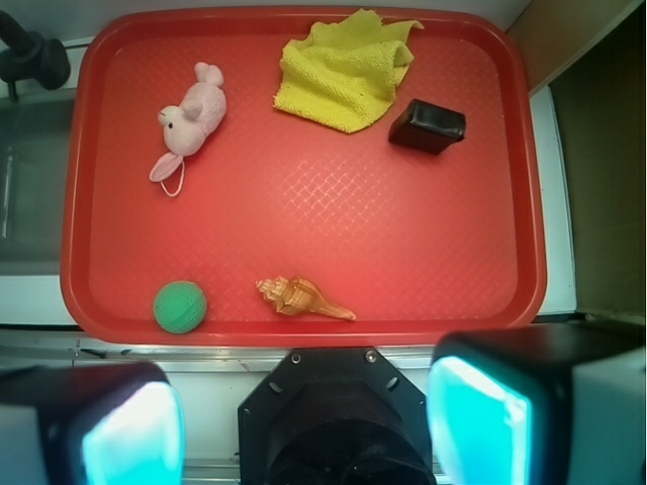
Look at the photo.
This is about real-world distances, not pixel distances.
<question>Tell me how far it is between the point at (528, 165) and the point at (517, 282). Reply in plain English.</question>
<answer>The point at (517, 282) lies at a distance from the point at (528, 165) of about 0.106 metres.</answer>
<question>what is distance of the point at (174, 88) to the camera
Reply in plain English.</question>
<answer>From the viewpoint of this photo, the point at (174, 88) is 0.302 metres away.</answer>
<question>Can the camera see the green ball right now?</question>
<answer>Yes</answer>
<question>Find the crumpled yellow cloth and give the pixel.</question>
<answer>(345, 70)</answer>
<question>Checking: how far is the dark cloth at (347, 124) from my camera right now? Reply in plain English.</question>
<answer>I can't find the dark cloth in this picture.</answer>
